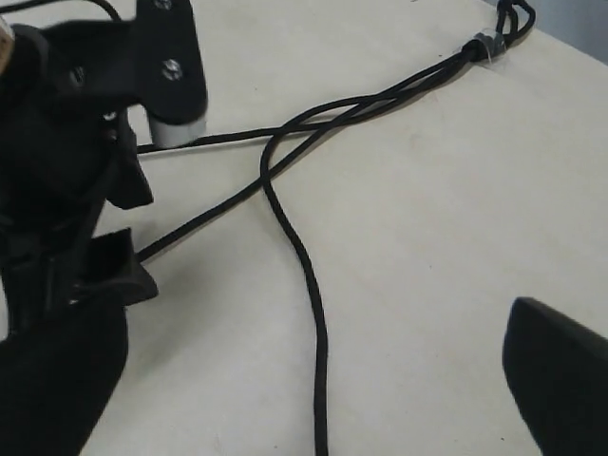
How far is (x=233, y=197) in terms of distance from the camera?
35.4 cm

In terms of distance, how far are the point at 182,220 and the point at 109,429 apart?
0.141 metres

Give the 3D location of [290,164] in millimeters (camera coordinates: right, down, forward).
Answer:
(-10, -37, 385)

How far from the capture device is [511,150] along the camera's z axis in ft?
1.393

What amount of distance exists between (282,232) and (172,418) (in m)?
0.141

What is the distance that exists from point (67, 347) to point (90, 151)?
0.432 ft

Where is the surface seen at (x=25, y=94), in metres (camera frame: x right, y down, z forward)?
(-0.101, -0.042, 0.172)

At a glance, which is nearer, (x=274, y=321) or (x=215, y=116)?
(x=274, y=321)

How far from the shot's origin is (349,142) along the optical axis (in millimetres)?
408

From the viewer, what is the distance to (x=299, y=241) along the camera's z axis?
13.20 inches

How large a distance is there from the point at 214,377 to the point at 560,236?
282 mm

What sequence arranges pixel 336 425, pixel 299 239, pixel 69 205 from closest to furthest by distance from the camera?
pixel 69 205, pixel 336 425, pixel 299 239

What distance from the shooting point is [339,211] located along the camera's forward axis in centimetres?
36.1

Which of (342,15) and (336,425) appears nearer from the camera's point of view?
(336,425)

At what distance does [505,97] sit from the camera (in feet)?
1.548

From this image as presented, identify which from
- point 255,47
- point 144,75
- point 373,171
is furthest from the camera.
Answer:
point 255,47

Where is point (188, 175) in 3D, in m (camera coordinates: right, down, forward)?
(-0.089, -0.027, 0.367)

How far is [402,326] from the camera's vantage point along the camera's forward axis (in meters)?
0.308

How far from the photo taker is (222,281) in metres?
0.314

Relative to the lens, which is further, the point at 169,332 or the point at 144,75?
the point at 169,332

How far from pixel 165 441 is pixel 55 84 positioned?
188mm

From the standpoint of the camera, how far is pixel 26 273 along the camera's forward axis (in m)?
0.193

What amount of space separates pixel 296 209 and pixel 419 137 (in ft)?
0.468
